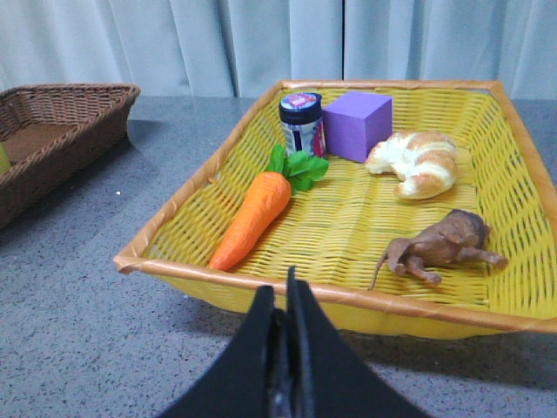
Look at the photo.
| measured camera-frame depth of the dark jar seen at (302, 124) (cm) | 47.1 |
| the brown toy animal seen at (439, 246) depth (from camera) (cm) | 33.7 |
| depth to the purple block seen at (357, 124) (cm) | 48.5 |
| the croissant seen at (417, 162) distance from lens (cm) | 43.5 |
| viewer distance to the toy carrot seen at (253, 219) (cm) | 38.3 |
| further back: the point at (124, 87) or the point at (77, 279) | point at (124, 87) |
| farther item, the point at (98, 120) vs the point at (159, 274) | point at (98, 120) |
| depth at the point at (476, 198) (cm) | 42.8 |
